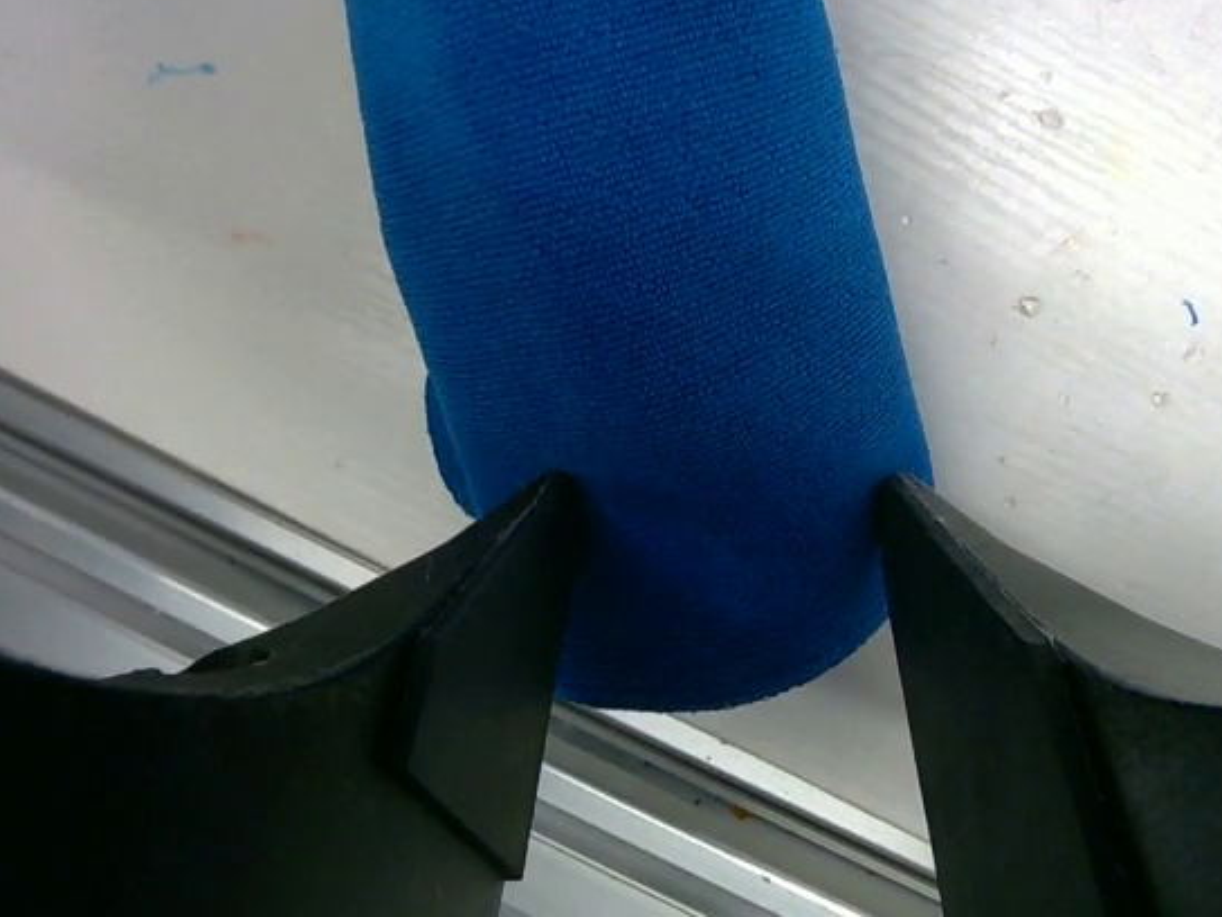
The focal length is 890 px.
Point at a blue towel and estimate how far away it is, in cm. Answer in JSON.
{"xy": [627, 243], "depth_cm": 13.5}
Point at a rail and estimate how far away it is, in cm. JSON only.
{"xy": [178, 513], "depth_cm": 20.6}
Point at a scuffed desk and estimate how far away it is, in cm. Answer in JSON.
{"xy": [1166, 288], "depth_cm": 17.0}
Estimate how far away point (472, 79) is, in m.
0.132
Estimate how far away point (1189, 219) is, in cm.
16.7
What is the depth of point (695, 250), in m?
0.136
